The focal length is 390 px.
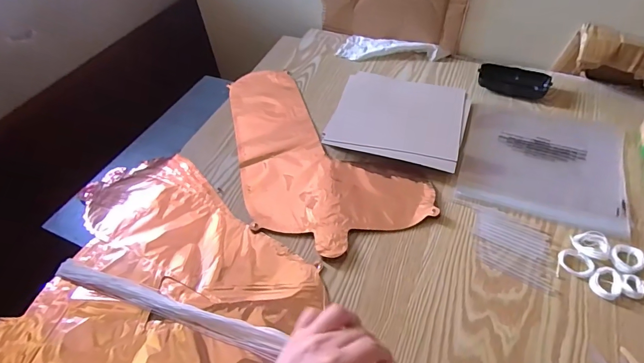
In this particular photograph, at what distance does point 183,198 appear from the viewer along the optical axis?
0.55 m

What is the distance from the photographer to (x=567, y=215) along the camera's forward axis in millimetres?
495

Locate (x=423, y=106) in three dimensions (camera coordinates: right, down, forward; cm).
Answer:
(16.4, -12.1, 62.7)

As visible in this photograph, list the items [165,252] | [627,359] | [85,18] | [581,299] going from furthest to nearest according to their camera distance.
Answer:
[85,18] → [165,252] → [581,299] → [627,359]

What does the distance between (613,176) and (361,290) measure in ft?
1.25

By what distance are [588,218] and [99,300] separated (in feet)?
1.97

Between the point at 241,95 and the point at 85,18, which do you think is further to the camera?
the point at 85,18

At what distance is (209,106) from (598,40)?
2.173ft

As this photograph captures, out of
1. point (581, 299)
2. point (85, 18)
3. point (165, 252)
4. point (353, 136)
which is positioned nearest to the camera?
point (581, 299)

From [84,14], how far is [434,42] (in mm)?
877

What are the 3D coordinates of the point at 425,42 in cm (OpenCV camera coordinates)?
(19.9, -26.9, 74.6)

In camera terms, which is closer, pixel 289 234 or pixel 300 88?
pixel 289 234

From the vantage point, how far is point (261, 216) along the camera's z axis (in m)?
0.52

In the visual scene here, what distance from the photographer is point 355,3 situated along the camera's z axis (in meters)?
0.77

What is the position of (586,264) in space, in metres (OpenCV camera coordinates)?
(0.299, 0.093, 0.444)

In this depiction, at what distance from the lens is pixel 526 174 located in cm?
54.4

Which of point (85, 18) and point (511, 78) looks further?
point (85, 18)

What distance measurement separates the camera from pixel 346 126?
2.014 ft

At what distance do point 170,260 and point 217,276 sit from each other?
6.9cm

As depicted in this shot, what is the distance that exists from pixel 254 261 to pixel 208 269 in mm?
56

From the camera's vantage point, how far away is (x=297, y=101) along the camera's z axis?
679 mm

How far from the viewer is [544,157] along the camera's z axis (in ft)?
1.84

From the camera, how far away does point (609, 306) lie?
1.378ft
